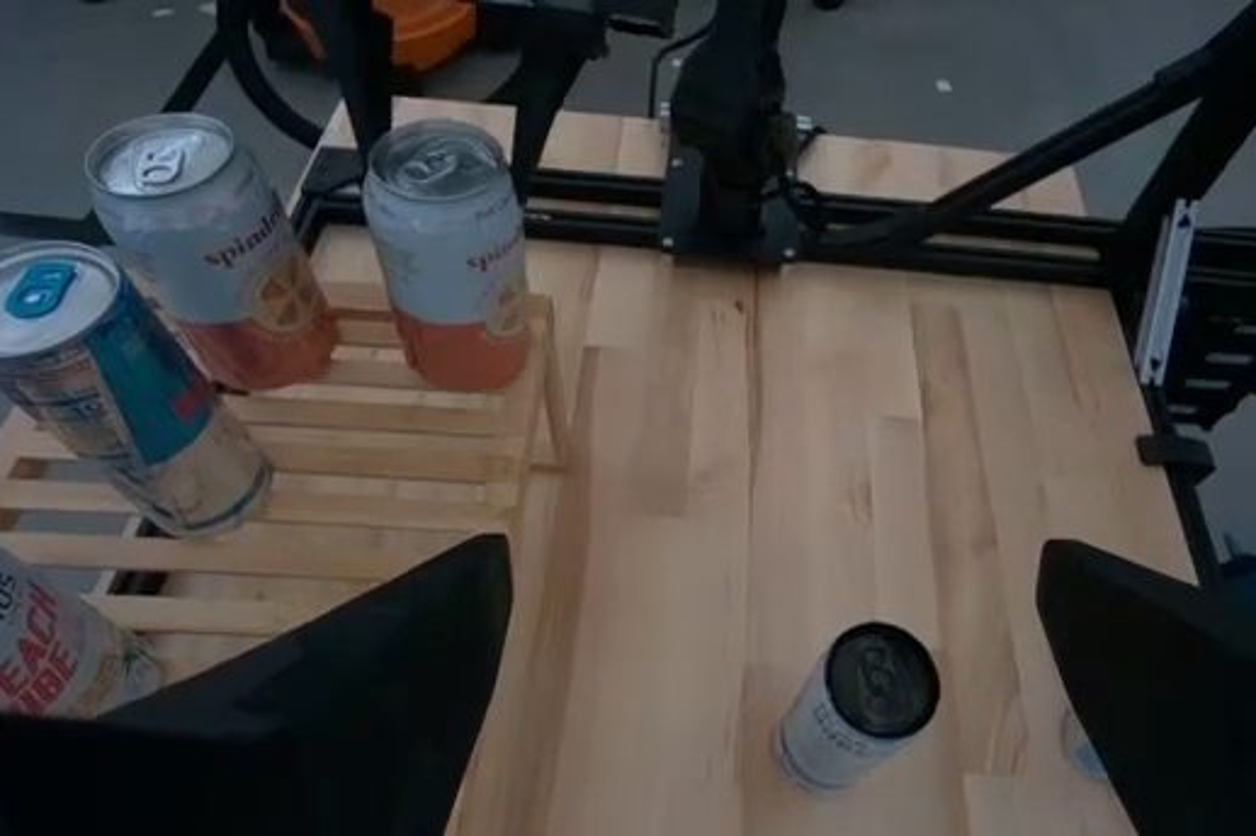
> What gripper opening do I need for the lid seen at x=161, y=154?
Around 2 in
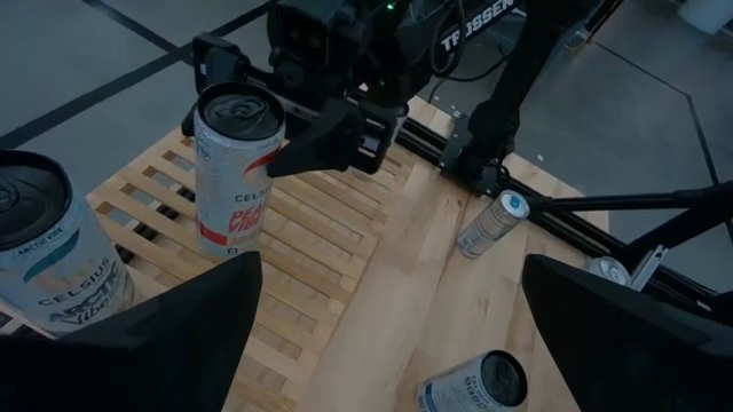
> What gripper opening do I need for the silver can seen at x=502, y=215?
Around 2 in
